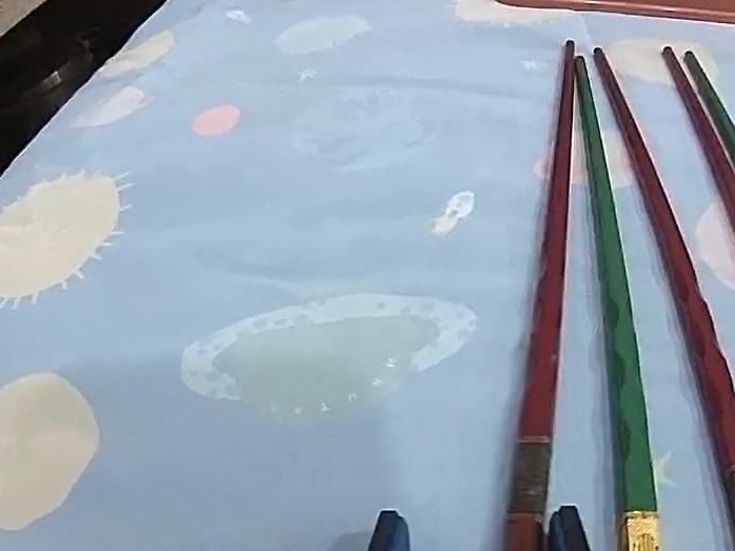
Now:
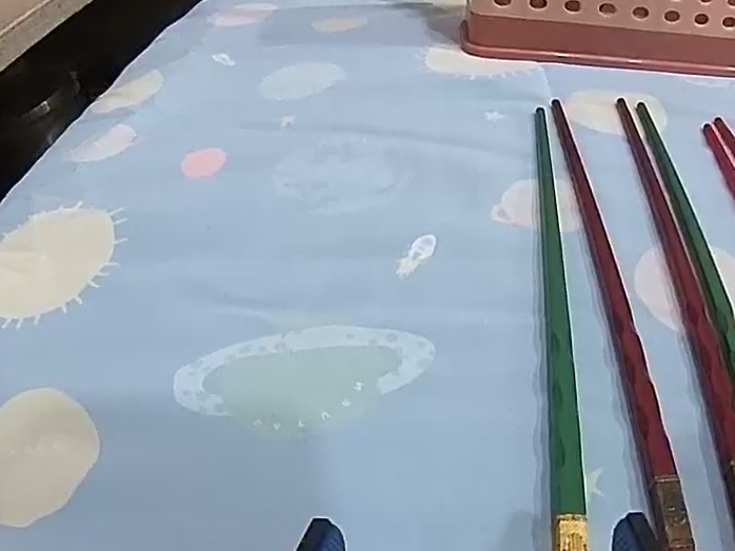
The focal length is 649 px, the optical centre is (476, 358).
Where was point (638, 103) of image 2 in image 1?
[686, 52]
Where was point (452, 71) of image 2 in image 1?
[485, 19]
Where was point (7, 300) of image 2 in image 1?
[5, 278]
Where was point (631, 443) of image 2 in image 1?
[702, 424]
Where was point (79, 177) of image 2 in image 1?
[84, 143]
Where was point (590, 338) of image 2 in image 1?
[651, 305]
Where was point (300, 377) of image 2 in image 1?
[324, 353]
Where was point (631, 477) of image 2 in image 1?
[703, 465]
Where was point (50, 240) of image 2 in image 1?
[51, 211]
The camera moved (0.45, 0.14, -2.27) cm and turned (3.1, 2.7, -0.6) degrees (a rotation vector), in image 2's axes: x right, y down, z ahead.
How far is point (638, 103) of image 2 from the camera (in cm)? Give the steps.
Same point in image 1: (686, 52)
Lens distortion: too large to triangulate
Depth by eye ≈ 29.3 cm
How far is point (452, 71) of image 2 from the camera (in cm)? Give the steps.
Same point in image 1: (485, 19)
Lens distortion: too large to triangulate
Depth by eye ≈ 31.5 cm
